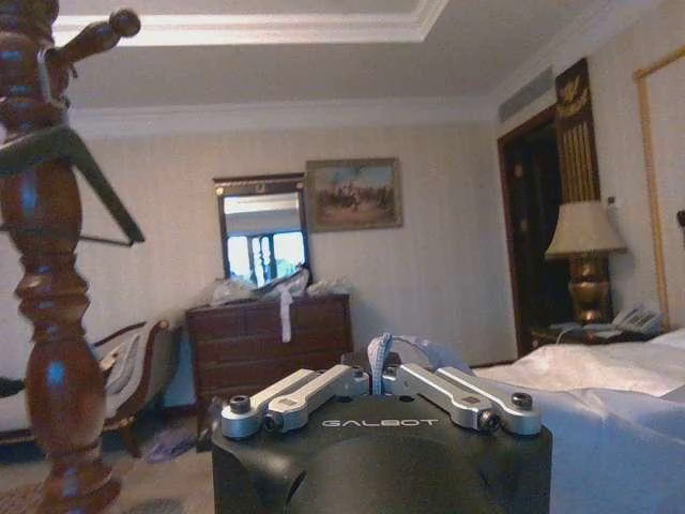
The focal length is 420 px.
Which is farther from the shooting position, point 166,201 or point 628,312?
point 166,201

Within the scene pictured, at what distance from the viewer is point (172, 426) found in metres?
3.103

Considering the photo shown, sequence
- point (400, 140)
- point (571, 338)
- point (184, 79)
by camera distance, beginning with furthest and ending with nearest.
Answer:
point (400, 140)
point (184, 79)
point (571, 338)

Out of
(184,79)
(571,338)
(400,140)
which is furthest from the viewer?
(400,140)

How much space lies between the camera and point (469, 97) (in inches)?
150.53

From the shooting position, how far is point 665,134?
221.3cm

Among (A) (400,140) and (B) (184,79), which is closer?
(B) (184,79)

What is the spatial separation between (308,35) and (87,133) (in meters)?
2.015

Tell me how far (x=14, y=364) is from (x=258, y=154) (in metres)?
2.516

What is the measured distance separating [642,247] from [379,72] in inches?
83.52

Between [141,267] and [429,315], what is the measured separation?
2.461 meters

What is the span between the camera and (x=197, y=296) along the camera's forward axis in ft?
10.480

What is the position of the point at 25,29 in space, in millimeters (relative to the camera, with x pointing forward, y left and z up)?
(500, 381, 278)

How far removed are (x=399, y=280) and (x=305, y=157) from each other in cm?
133.7

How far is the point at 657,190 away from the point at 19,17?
275.1 centimetres

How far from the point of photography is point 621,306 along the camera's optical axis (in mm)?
2597

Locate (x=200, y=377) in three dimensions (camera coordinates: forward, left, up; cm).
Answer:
(297.4, 101.8, -81.3)

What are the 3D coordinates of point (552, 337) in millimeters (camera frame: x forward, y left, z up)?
(2352, -1165, -422)

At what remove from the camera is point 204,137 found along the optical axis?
3.498 m

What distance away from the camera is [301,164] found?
11.866ft

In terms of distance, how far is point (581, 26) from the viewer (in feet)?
8.828

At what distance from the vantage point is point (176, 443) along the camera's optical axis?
2764 millimetres

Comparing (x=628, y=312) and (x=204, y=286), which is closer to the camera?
(x=628, y=312)
